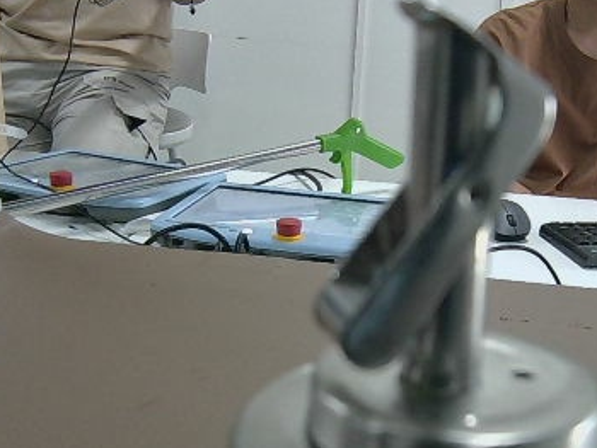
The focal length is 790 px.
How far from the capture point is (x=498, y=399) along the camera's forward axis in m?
0.132

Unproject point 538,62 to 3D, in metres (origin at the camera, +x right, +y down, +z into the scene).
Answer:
(0.431, -0.292, 1.413)

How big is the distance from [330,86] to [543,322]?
203.2 cm

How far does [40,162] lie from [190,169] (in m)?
0.287

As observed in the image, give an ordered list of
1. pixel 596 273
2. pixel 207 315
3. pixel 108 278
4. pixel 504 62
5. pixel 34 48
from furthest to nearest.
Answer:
1. pixel 34 48
2. pixel 596 273
3. pixel 108 278
4. pixel 207 315
5. pixel 504 62

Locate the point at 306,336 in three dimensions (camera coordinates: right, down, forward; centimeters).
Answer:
(0.5, 7.1, 49.5)

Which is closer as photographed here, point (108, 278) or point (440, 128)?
point (440, 128)

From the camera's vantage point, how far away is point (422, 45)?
128 mm

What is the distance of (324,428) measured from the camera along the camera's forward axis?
135mm

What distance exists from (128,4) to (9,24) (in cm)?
24.4

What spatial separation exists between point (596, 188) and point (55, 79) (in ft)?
3.563

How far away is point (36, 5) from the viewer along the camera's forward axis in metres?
1.696

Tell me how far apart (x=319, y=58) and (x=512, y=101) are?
240.1 cm

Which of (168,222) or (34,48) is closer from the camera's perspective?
(168,222)

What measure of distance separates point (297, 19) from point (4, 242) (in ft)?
6.359

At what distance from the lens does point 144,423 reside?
1.292 ft

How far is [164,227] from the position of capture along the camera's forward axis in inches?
37.08

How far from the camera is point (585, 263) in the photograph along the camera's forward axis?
0.941 meters

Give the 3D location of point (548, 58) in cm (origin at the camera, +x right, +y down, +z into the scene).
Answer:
(45.1, -29.9, 141.5)

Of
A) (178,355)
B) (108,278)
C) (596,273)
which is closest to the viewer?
(178,355)

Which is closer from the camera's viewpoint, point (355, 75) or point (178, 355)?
point (178, 355)

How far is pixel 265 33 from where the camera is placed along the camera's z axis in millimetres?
2472

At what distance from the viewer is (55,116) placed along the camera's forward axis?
5.415 ft
